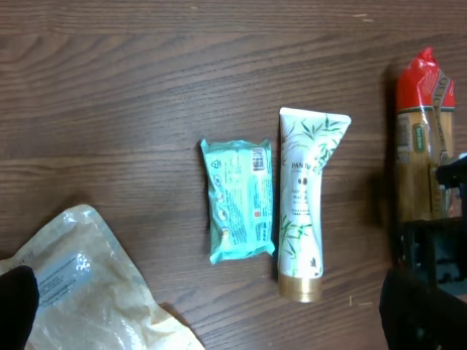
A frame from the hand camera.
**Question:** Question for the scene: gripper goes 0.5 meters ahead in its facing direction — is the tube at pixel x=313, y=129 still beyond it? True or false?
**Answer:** false

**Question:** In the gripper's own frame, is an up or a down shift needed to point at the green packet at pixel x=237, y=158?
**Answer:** down

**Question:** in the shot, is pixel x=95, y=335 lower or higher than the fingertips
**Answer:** lower

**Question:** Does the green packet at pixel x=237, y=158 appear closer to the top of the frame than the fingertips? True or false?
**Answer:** true

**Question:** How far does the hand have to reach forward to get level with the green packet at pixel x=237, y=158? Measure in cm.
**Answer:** 24.5 centimeters

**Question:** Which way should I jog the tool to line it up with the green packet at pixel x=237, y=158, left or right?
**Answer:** right

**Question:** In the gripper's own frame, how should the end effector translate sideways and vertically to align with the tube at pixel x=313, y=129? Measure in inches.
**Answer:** right: 4.7 inches, down: 1.8 inches

